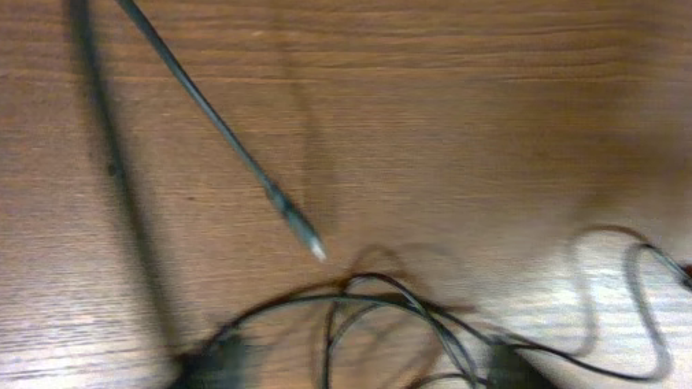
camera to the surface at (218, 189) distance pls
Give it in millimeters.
roughly 233 millimeters
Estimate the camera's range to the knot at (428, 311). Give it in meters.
roughly 0.262 meters
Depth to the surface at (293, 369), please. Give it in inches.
roughly 10.7 inches
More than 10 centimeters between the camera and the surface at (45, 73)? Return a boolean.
true
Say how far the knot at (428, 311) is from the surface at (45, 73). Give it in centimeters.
roughly 22.9 centimeters
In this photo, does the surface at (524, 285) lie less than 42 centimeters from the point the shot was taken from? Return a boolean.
true
